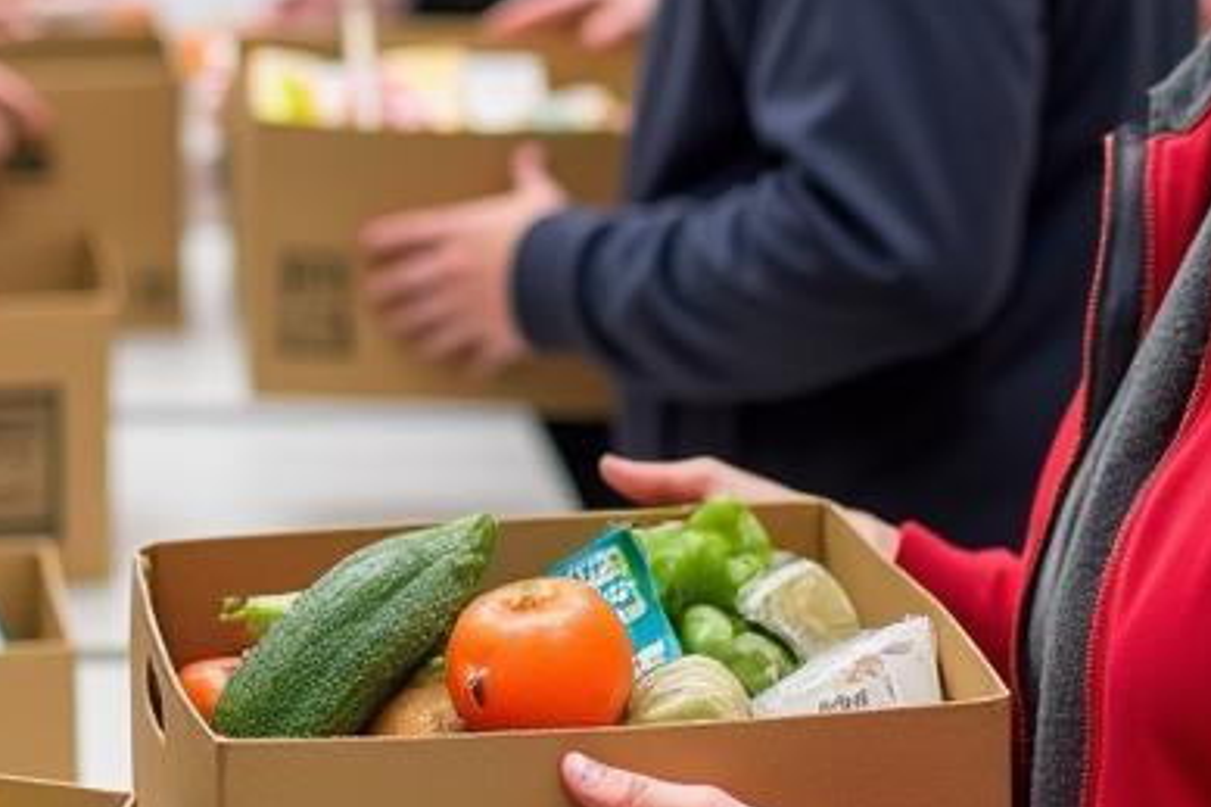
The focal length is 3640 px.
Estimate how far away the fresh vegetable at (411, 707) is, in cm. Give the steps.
Endpoints: (369, 731), (464, 731)
Actual size: about 4.1 cm
Apparent size = 464 - 369 = 95 px
Distance = focal length * actual size / apparent size = 3640 * 4.1 / 95 = 157.1 cm
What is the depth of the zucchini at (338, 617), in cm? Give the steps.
Endpoints: (469, 517), (257, 740)
Actual size: about 13.2 cm
Apparent size = sqrt((469 - 257)^2 + (740 - 517)^2) = 308 px
Distance = focal length * actual size / apparent size = 3640 * 13.2 / 308 = 156.0 cm
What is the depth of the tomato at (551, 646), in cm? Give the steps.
Endpoints: (443, 657), (634, 657)
Actual size: about 8.0 cm
Apparent size = 634 - 443 = 191 px
Distance = focal length * actual size / apparent size = 3640 * 8.0 / 191 = 152.5 cm
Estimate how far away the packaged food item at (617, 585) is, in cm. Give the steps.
Endpoints: (588, 543), (680, 658)
Actual size: about 6.6 cm
Apparent size = sqrt((680 - 588)^2 + (658 - 543)^2) = 147 px
Distance = focal length * actual size / apparent size = 3640 * 6.6 / 147 = 163.4 cm
